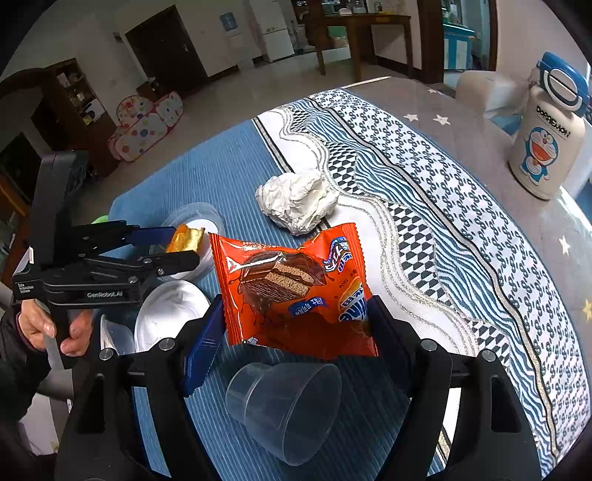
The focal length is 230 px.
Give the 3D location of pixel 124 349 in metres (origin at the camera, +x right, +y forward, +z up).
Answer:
(-0.153, 0.139, -0.098)

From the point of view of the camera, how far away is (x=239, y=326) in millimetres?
103

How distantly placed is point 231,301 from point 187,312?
0.252 ft

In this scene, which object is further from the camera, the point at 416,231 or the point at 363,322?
the point at 416,231

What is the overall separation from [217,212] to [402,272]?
187 millimetres

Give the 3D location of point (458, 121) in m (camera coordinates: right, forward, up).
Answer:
(0.246, 0.248, 0.178)

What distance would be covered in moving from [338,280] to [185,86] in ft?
15.985

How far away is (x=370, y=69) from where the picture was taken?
210.0 centimetres

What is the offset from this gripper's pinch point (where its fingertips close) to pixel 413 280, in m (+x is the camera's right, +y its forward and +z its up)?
(0.084, 0.021, 0.006)

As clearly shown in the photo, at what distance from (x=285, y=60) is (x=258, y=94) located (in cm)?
168.0

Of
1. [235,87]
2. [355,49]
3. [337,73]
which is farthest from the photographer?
[235,87]

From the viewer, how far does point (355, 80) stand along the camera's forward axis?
194.3cm

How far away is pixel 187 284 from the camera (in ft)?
0.561

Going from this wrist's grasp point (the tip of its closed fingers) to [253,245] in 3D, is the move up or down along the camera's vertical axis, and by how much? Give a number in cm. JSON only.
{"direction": "up", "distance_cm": 3.3}

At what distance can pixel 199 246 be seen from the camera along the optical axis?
0.198 m

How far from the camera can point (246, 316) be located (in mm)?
105

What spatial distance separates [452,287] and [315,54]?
14.072 feet

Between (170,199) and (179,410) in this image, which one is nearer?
(179,410)

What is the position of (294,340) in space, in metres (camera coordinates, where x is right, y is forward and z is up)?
(-0.002, 0.104, -0.050)

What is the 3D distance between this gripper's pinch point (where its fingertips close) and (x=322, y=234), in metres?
0.042

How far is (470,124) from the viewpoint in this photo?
0.793 feet

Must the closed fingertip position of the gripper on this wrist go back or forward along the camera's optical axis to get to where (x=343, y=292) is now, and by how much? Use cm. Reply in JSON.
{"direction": "back", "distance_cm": 2.3}

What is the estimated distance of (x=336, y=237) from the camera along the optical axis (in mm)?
135

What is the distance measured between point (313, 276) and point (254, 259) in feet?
0.104

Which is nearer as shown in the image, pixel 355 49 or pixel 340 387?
pixel 340 387

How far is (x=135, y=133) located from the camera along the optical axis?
204.7 cm

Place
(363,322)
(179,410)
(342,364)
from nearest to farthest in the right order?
(179,410)
(363,322)
(342,364)
